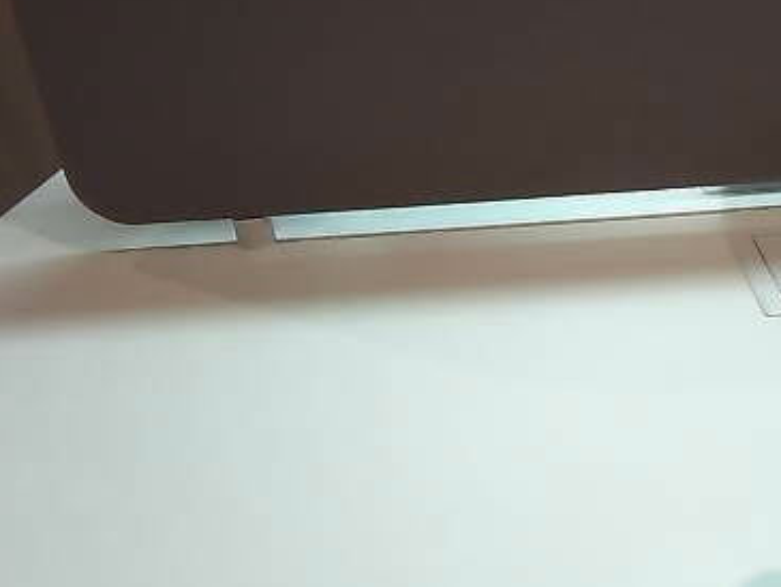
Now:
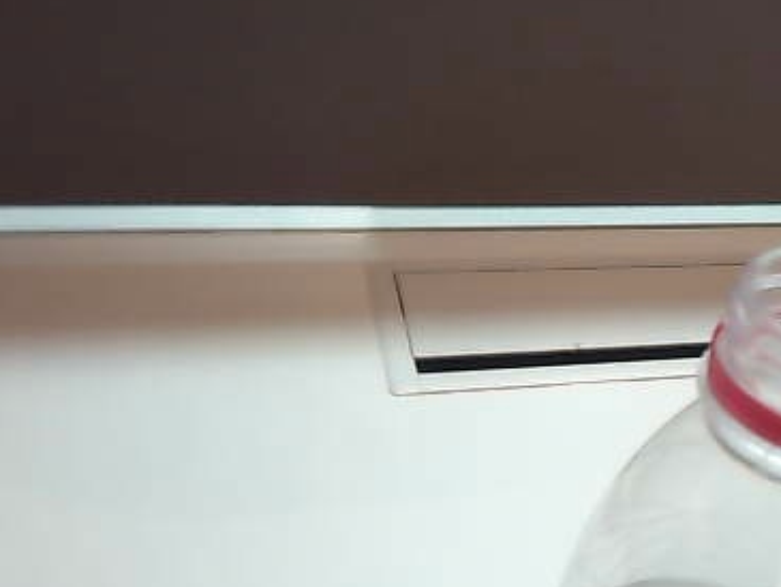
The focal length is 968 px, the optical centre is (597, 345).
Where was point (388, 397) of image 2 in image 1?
[763, 317]
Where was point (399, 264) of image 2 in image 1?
[755, 231]
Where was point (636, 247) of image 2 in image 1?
out of view
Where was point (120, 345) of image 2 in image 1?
[540, 293]
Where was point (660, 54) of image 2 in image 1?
out of view
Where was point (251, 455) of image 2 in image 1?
[656, 356]
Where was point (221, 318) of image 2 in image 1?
[613, 273]
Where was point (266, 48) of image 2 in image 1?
[642, 48]
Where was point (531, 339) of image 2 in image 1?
out of view
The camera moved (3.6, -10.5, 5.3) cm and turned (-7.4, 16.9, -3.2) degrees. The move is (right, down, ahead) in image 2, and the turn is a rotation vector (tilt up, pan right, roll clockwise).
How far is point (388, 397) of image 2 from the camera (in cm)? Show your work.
Match in image 1: (763, 317)
Lens distortion: small
Without the rotation = (763, 317) rotated by (7.4, -16.9, 3.2) degrees = (480, 192)
Shift in y = 192 − 397 = -205 px
Pixels from centre = 192 − 345 = -153 px
Depth = (focal length × move down − pixels from centre × move ahead) / shift = (968 × (-10.5) − (-153) × 5.3) / (-205) = (-10164 − (-810.9)) / (-205) = -9353.1 / (-205) = 45.6 cm
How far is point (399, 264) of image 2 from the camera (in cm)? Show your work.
Match in image 1: (755, 231)
Lens distortion: small
Without the rotation = (755, 231) rotated by (7.4, -16.9, 3.2) degrees = (477, 103)
Shift in y = 103 − 264 = -161 px
Pixels from centre = 103 − 345 = -242 px
Depth = (focal length × move down − pixels from centre × move ahead) / shift = (968 × (-10.5) − (-242) × 5.3) / (-161) = (-10164 − (-1282.6)) / (-161) = -8881.4 / (-161) = 55.2 cm
